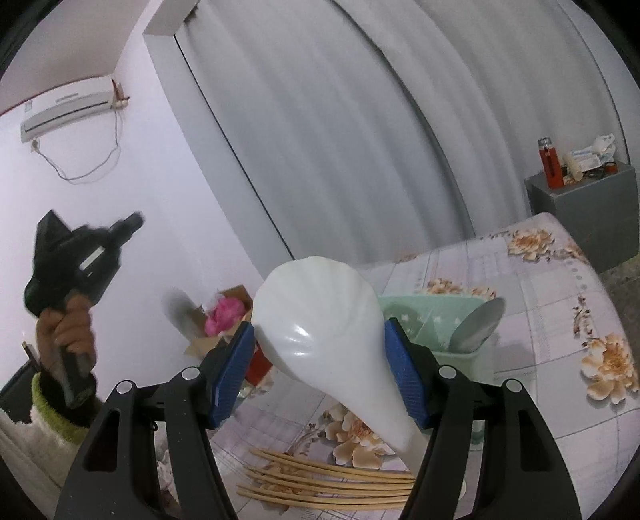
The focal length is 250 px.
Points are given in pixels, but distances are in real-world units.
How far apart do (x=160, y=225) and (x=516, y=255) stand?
1.84 metres

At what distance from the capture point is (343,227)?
1.24 meters

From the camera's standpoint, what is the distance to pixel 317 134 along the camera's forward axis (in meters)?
1.05

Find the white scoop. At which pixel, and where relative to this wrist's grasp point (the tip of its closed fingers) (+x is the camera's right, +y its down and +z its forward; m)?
[320, 320], offset (0.000, -0.010, -0.015)

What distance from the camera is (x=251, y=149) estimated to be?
1.23 metres

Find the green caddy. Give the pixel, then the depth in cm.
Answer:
(420, 320), 19.8 cm

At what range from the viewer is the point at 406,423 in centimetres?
10.4

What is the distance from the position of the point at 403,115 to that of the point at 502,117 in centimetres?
46.3

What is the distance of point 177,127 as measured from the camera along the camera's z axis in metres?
1.03

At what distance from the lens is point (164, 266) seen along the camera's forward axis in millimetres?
1420

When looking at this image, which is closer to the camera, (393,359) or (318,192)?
(393,359)

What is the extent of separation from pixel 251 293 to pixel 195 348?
18.58 inches

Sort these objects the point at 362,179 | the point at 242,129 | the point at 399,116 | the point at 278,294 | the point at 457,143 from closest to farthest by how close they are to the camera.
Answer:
the point at 278,294, the point at 457,143, the point at 399,116, the point at 362,179, the point at 242,129

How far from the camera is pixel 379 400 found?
106 millimetres

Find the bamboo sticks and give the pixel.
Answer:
[328,483]

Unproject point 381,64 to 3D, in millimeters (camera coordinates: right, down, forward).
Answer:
(271, -844, 760)

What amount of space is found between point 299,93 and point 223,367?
123.9 centimetres

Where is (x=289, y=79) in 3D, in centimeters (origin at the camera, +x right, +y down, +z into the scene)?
(-13.4, -90.2, 95.0)

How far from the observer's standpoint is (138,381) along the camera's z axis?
1.09 meters

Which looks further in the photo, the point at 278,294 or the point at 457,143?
the point at 457,143
